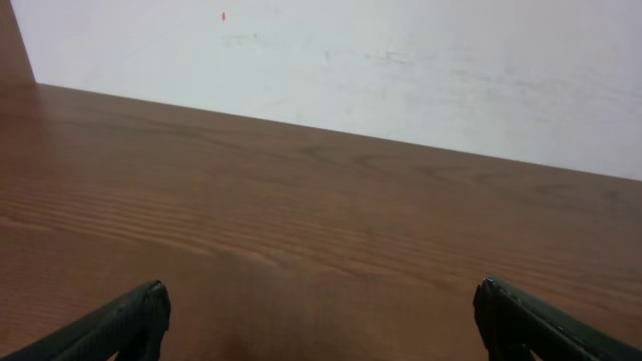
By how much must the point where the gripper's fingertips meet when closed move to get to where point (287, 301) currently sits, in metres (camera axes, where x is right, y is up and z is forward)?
(-0.031, -0.072, 0.192)

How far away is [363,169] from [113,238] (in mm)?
337

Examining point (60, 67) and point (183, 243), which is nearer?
point (183, 243)

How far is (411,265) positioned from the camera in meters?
0.35

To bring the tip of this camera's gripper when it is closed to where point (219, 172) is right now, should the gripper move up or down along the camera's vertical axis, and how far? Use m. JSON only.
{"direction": "up", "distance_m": 0.045}

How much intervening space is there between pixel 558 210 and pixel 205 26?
632 millimetres

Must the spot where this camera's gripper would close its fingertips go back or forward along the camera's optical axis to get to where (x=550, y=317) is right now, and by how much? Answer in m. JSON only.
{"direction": "back", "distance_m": 0.025}

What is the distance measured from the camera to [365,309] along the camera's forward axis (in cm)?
29.2

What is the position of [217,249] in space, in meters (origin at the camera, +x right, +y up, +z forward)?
(-0.106, -0.068, 0.327)

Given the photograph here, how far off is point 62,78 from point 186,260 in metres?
0.52

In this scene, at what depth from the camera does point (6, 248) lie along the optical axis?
0.954 feet

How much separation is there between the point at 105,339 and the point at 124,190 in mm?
368

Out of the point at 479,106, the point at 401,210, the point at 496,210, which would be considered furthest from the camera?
the point at 479,106

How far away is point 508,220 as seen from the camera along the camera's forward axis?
1.475ft

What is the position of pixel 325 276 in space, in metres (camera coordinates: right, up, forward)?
(0.002, -0.092, 0.318)

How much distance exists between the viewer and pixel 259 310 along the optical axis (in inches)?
10.83

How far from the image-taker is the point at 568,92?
0.56 meters

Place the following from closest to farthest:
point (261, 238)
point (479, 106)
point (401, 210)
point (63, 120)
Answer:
1. point (261, 238)
2. point (401, 210)
3. point (63, 120)
4. point (479, 106)

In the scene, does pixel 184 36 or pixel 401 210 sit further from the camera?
pixel 184 36

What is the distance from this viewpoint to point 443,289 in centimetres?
32.5

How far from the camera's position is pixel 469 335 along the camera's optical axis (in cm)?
28.4

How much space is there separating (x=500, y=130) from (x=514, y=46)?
147 mm

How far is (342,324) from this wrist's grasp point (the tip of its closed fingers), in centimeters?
20.1

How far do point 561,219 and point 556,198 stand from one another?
0.07 meters

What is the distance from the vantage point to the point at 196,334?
250mm

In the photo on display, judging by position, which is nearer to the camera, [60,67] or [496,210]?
[496,210]

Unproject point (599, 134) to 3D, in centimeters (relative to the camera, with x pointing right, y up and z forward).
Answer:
(50.7, 8.6, 59.2)
